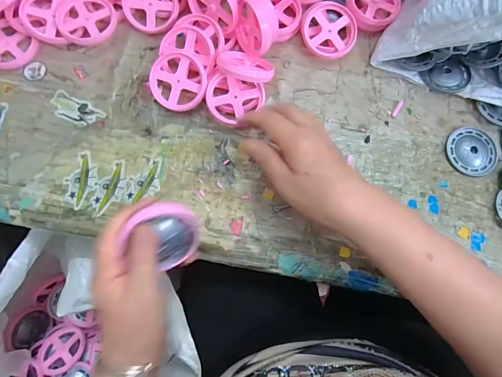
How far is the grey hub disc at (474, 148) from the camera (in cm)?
38.2
